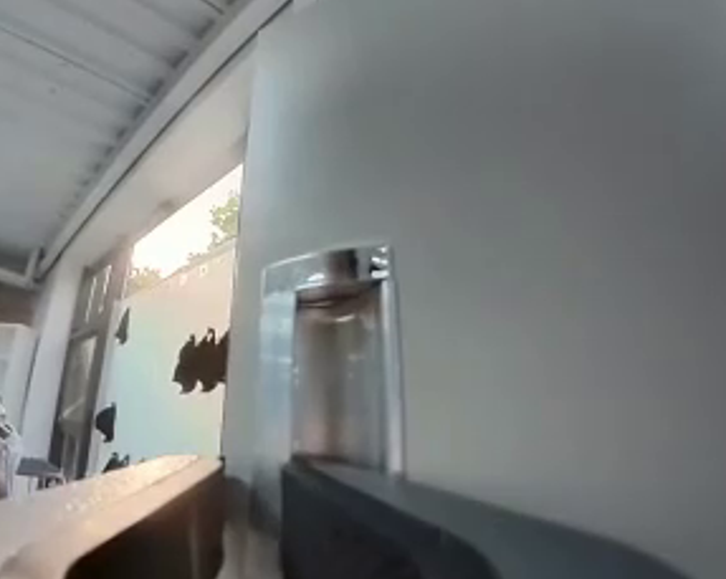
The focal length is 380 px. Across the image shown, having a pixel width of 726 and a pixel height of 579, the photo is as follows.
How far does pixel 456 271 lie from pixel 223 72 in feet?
5.819

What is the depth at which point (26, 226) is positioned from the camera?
8.521 ft

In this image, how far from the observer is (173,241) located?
2.056m

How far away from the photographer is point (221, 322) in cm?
150.3

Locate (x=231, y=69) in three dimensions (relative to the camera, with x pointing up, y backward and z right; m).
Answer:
(0.959, -1.435, -0.526)

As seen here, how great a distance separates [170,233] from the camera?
211.7 centimetres

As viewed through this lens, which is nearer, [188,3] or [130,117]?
[188,3]

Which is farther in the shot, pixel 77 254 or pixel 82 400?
pixel 77 254

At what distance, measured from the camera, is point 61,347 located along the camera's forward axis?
262.3 centimetres

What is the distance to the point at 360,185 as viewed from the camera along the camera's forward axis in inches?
4.83

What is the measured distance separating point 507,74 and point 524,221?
0.053m

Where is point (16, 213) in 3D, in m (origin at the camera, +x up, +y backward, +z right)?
(0.662, -2.383, -2.925)

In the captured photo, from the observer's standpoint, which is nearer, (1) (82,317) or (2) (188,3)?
(2) (188,3)

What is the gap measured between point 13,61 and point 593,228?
2472mm

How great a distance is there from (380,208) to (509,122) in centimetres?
5.2

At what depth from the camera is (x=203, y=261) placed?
1742 millimetres

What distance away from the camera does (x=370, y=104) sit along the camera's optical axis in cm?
12.9
